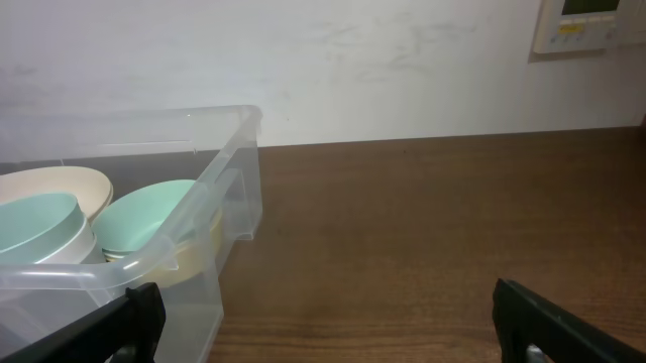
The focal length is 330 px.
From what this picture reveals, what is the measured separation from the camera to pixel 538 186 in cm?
44.1

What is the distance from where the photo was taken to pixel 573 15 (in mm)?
489

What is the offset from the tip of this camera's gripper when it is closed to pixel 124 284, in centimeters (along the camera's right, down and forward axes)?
(-10.2, 2.0, 7.5)

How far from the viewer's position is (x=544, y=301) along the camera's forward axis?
0.078 metres

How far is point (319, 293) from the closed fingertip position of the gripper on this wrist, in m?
0.225

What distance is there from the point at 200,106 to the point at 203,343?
44.5cm

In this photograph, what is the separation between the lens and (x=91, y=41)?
0.547m

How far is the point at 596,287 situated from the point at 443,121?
366 mm

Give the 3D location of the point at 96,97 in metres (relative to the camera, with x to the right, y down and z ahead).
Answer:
(-0.409, -0.152, 0.593)

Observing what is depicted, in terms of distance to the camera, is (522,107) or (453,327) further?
(522,107)

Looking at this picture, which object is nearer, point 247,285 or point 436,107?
point 247,285

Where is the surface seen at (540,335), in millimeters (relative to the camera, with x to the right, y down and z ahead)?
(50, 35, 74)

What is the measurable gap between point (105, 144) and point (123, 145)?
25mm

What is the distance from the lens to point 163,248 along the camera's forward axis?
179 millimetres

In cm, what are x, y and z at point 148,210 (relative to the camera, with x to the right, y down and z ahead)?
(-19.2, 3.4, 36.6)

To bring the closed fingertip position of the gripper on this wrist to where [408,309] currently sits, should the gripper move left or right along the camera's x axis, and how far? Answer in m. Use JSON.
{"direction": "right", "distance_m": 0.078}

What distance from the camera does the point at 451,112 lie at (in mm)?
585

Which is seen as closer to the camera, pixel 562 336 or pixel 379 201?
pixel 562 336

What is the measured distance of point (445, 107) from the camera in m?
0.582

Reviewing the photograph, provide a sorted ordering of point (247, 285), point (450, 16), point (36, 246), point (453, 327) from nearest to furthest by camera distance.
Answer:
point (36, 246) → point (453, 327) → point (247, 285) → point (450, 16)

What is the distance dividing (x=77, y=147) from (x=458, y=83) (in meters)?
0.588

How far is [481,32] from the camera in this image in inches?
20.42

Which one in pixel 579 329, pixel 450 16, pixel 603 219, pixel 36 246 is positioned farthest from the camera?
pixel 450 16

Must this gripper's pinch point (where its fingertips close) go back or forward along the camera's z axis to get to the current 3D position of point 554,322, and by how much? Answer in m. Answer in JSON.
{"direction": "back", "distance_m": 0.025}

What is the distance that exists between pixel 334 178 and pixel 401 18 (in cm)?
27.6

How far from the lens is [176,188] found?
1.222 ft

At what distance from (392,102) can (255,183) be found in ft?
1.036
